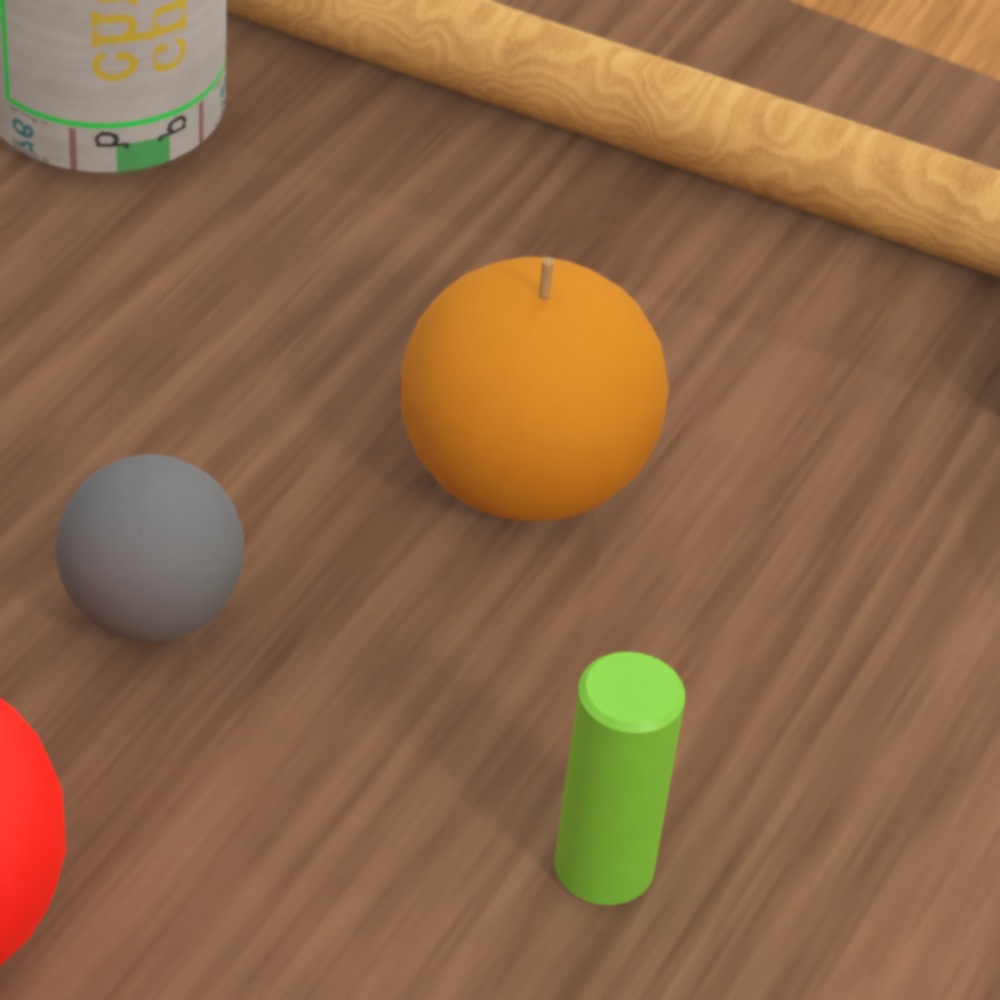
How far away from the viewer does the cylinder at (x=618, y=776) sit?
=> 22.3 inches
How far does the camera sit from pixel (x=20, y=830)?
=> 21.3 inches
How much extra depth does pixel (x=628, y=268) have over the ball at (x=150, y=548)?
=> 5.0 inches
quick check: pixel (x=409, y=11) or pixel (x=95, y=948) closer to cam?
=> Pixel (x=95, y=948)
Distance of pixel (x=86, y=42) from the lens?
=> 27.9 inches
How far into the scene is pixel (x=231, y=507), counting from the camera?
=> 24.6 inches
